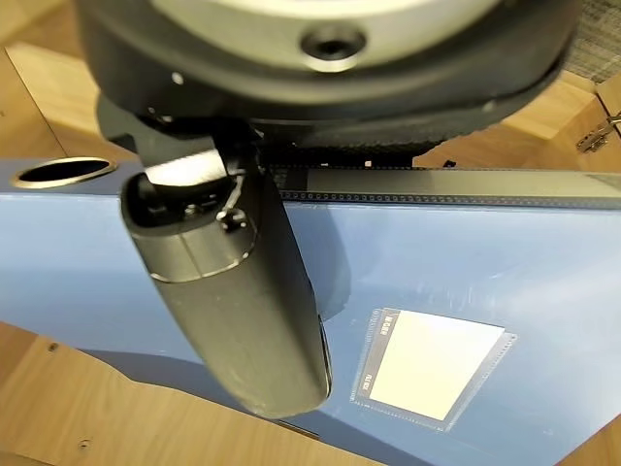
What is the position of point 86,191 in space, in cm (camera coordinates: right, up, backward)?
(-7.1, 1.6, -9.3)

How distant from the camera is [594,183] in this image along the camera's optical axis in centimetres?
8.4

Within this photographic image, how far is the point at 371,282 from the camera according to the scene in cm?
9.9

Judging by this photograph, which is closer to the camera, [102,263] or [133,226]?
[133,226]

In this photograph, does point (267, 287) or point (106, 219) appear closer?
point (267, 287)

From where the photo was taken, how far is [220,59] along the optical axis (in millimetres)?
45

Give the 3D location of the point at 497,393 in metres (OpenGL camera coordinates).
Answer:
(0.084, -0.068, -0.131)

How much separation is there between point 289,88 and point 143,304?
115 mm

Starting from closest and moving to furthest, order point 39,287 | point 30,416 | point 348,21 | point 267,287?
point 348,21, point 267,287, point 39,287, point 30,416

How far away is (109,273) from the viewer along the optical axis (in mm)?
113

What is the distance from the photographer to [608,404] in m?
0.117

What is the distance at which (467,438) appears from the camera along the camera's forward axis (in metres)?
0.161

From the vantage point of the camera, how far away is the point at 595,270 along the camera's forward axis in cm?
8.5

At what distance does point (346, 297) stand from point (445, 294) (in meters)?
0.035

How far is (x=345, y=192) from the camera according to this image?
84mm

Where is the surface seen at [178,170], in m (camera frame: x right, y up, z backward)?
(-0.027, 0.015, -0.060)

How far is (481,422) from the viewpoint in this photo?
15.0cm

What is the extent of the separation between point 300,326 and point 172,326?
0.294ft

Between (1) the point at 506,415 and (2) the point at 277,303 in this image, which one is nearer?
(2) the point at 277,303

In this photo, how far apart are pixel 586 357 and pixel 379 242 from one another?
0.293 ft

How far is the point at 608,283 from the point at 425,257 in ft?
0.173

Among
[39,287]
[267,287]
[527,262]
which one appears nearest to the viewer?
[267,287]

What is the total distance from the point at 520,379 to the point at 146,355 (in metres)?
0.182
